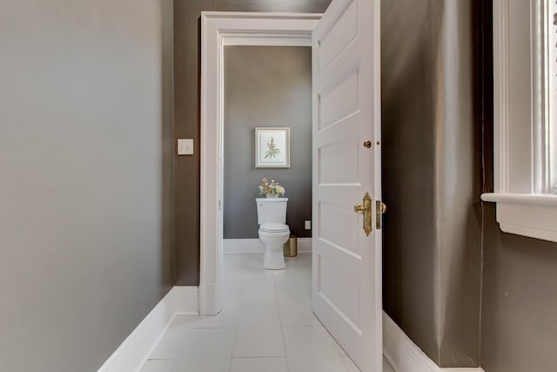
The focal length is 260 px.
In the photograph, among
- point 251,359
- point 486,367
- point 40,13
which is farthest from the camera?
point 251,359

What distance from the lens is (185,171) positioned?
75.4 inches

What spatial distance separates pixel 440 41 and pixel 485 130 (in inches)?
15.2

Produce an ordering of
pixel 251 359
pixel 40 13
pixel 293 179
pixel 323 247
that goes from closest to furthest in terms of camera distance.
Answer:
pixel 40 13
pixel 251 359
pixel 323 247
pixel 293 179

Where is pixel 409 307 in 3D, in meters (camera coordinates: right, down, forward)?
(0.61, 0.56, 1.22)

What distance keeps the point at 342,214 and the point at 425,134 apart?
0.59 metres

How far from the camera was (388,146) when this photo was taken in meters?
1.46

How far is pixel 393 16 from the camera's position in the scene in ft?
4.46

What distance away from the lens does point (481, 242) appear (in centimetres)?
101

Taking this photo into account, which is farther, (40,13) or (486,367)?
(486,367)

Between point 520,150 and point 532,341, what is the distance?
1.98 ft

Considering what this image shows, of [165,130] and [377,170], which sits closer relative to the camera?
[377,170]

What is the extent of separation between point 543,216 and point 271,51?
3.75 m

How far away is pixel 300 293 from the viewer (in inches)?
89.0

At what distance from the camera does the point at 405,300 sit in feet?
4.13

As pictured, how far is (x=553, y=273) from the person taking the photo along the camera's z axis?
756 mm

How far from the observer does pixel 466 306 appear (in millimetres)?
1012

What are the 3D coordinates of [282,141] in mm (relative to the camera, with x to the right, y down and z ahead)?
(56, -640, 3779)

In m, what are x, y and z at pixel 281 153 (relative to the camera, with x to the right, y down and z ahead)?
(0.04, -0.47, 3.79)

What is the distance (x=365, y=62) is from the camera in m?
1.22

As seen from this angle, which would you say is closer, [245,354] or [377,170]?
[377,170]

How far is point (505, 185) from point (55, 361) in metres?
1.56

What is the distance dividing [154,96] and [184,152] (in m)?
0.44
